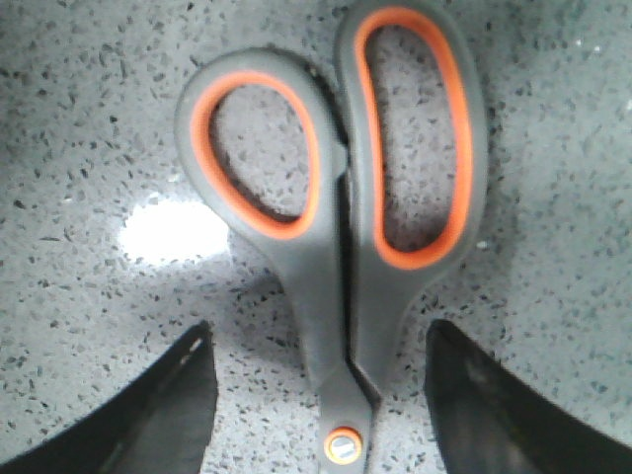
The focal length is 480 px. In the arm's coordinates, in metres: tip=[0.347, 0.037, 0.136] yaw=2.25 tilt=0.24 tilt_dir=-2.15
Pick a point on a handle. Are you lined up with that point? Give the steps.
Handle: at (389, 276)
Spot straight below the gripper: (326, 336)
Error right in the picture ≈ 0.017 m
Error up in the picture ≈ 0.017 m
Picture right, in the arm's axes = (cos(yaw), sin(yaw)) = (cos(2.25), sin(2.25)) = (-0.628, 0.778)
Picture up, in the arm's axes = (-sin(yaw), cos(yaw)) = (-0.778, -0.628)
Move = error right × picture right + error up × picture up = 0.017 × (-0.628, 0.778) + 0.017 × (-0.778, -0.628) = (-0.024, 0.003) m
Target = tip + move = (0.347, 0.037) + (-0.024, 0.003) = (0.323, 0.040) m
Length of the move = √((-0.024)² + 0.003²) = 0.024 m
Lined up (within 0.02 m)? 0.024 ≥ 0.02, so no
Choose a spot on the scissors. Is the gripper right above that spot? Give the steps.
Scissors: at (350, 311)
Spot straight below the gripper: (326, 336)
Error right in the picture ≈ 0.006 m
Error up in the picture ≈ 0.006 m
Picture right, in the arm's axes = (cos(yaw), sin(yaw)) = (cos(2.25), sin(2.25)) = (-0.628, 0.778)
Picture up, in the arm's axes = (-sin(yaw), cos(yaw)) = (-0.778, -0.628)
Move = error right × picture right + error up × picture up = 0.006 × (-0.628, 0.778) + 0.006 × (-0.778, -0.628) = (-0.008, 0.001) m
Target = tip + move = (0.347, 0.037) + (-0.008, 0.001) = (0.339, 0.038) m
Length of the move = √((-0.008)² + 0.001²) = 0.008 m
Lined up (within 0.02 m)? 0.008 < 0.02, so yes
